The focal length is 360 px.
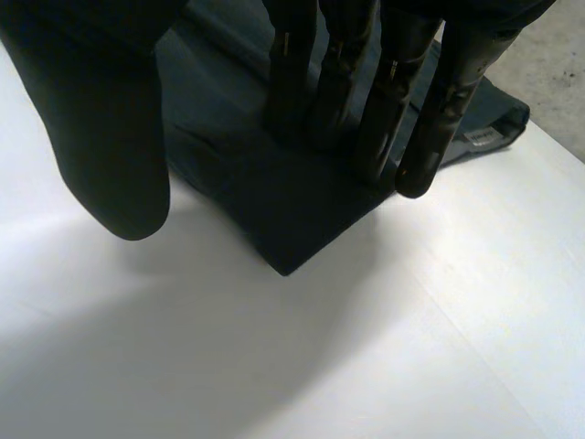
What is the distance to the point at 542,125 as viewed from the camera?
57.0 cm

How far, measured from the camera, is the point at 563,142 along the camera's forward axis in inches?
21.85

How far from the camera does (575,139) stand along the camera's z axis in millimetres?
544

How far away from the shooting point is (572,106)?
1.766 ft

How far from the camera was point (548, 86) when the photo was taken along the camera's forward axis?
553 mm

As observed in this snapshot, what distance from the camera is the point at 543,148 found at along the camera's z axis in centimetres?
51.7
